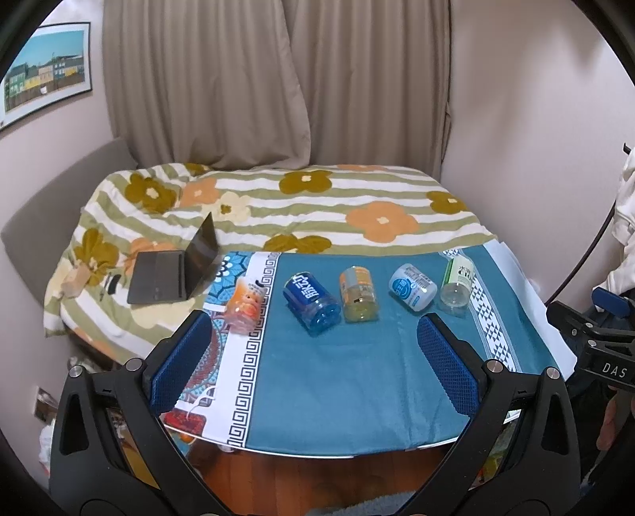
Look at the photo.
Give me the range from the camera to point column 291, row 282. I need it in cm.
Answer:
40.7 cm.
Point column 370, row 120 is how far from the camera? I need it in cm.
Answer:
138.2 cm or so.
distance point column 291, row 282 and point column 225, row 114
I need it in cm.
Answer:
Roughly 128.3 cm.
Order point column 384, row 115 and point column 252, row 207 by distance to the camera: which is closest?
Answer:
Point column 252, row 207 is closer.
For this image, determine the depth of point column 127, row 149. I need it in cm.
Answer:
118.9 cm or so.
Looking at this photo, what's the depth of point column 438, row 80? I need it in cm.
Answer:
Point column 438, row 80 sits about 115.9 cm away.
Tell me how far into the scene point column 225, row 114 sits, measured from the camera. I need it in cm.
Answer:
Point column 225, row 114 sits about 124.5 cm away.
